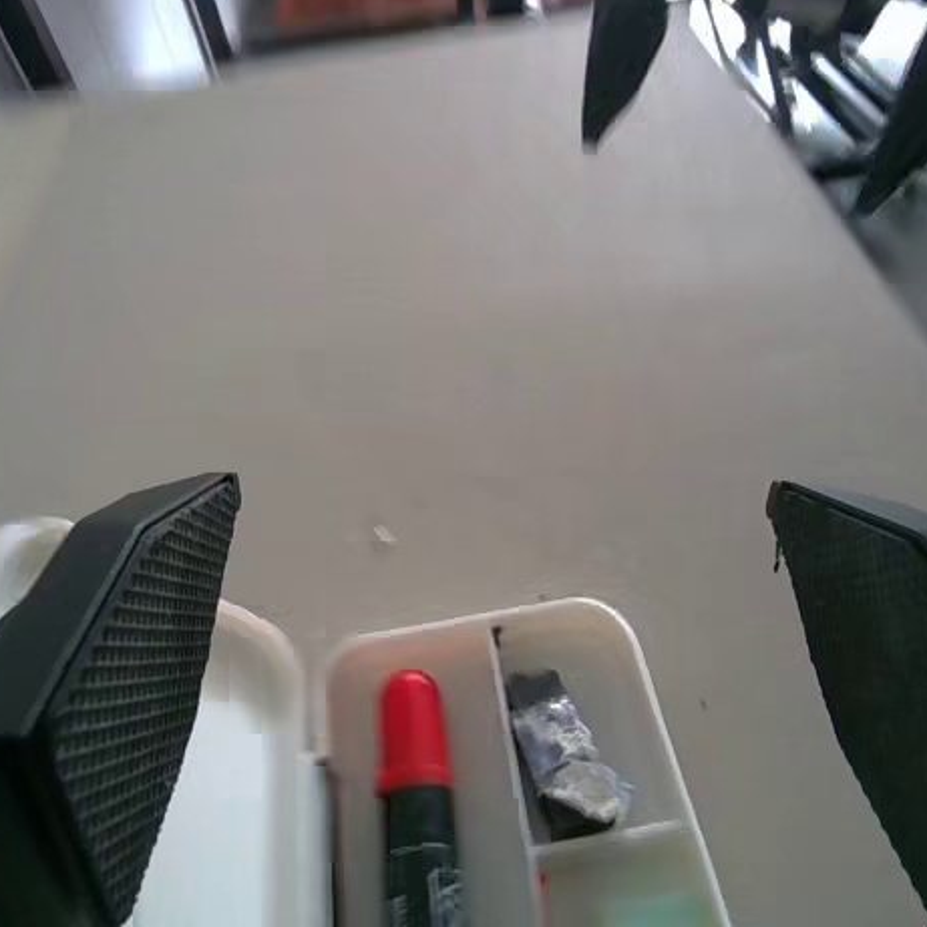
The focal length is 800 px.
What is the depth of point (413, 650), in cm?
23.3
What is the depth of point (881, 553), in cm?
7.9
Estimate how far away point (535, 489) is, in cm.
27.2
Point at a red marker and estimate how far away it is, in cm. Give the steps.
Position in the image: (409, 769)
Endpoints: (383, 801), (451, 797)
Span in pixels = √((451 - 383)² + (801 - 797)²) = 68 px
Physical span ≈ 1.7 cm
Distance = focal length · physical span / span in pixels = 800 · 1.7 / 68 = 20.0 cm
